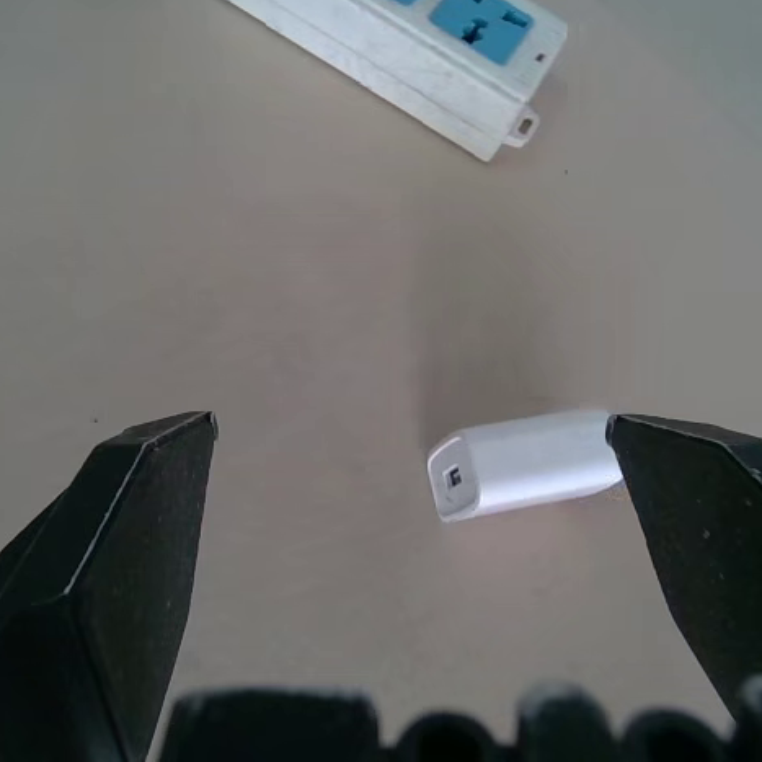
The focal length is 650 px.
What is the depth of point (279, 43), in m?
0.267
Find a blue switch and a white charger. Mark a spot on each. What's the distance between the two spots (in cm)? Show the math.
Blue switch: at (474, 15), depth ≈ 24.9 cm
White charger: at (550, 459), depth ≈ 18.9 cm
Difference in the image plane ≈ 16.5 cm
Depth difference = 24.9 − 18.9 = 6.0 cm
Straight-line distance = √(difference in the image plane² + depth difference²) = √(16.5² + 6.0²) = 17.6 cm
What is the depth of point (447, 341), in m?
0.237
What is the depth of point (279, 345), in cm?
21.9
